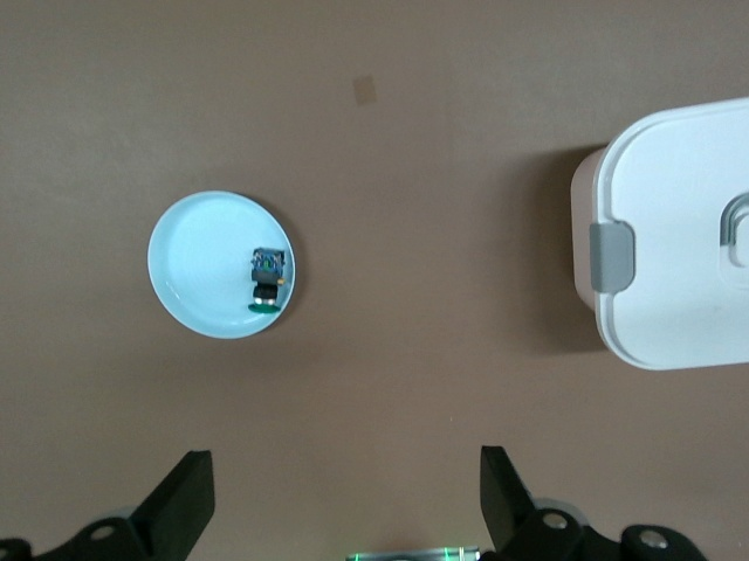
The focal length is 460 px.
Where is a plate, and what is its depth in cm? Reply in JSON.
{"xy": [199, 262], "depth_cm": 58.0}
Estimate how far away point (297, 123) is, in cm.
53.6
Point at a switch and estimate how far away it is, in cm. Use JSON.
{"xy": [266, 282], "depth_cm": 54.6}
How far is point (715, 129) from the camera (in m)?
0.376
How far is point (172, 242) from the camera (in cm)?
57.5
